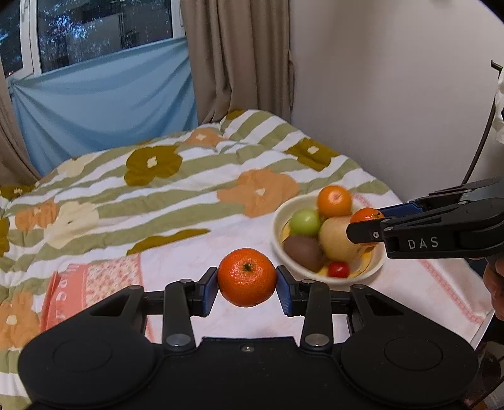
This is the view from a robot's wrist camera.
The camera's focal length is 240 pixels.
(1) How far is the tangerine at x=245, y=273 from me, looking through this camera in meters? Tell me briefly.
Solution: Close to 0.132 metres.
(2) What's the camera's distance to the small red tomato at x=336, y=269 in meters? Tell me briefly.
Solution: Estimated at 0.306 metres.
(3) I need the width of the tangerine at x=245, y=273. (in meters) Tell me briefly.
Solution: Looks like 0.035 metres.
